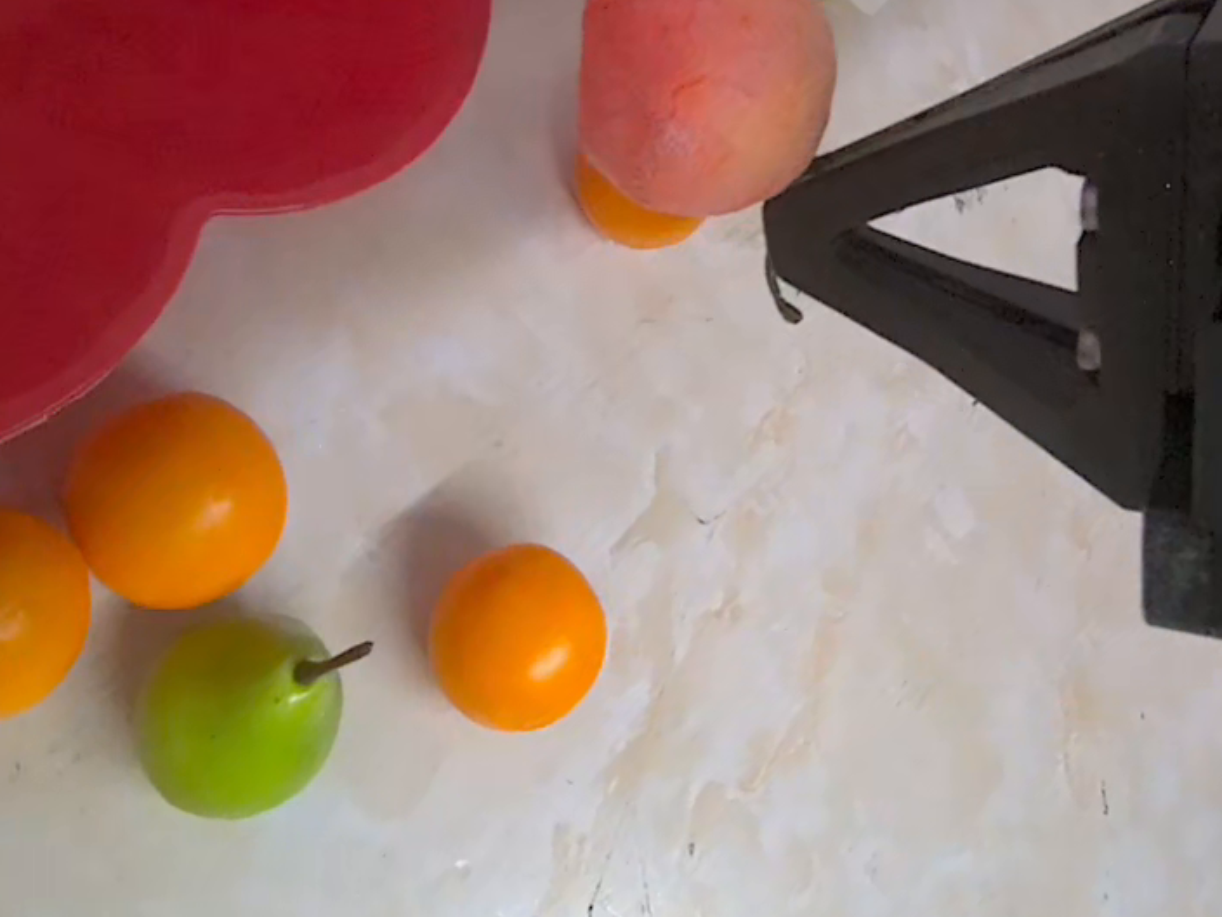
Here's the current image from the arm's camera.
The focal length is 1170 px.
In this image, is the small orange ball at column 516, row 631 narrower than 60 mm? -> yep
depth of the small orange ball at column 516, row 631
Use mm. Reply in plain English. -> Depth: 215 mm.
